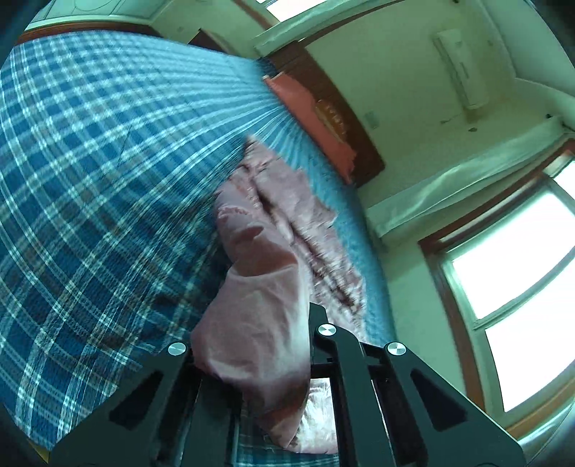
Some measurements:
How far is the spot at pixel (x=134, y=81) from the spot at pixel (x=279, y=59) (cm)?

Just about 173.5 cm.

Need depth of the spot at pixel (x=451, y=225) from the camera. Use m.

Roughly 1.132 m.

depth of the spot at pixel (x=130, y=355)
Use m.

It's 0.131 m away.

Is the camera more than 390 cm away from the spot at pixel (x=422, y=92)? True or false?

False

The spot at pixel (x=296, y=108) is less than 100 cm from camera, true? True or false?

False

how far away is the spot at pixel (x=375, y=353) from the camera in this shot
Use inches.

2.8 in.

